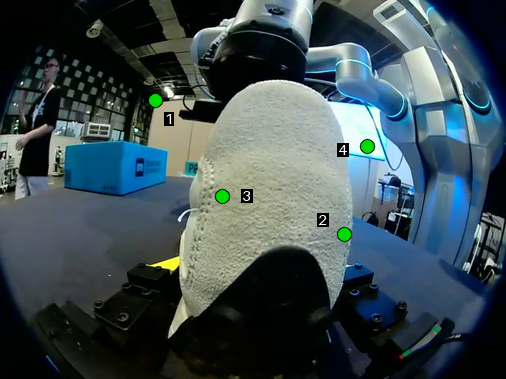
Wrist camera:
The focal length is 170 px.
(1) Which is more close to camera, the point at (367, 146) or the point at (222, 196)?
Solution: point at (222, 196)
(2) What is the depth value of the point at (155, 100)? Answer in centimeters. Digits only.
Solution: 470
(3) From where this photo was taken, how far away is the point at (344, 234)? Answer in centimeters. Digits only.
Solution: 6
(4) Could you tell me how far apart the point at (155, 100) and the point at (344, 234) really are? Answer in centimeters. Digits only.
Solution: 678
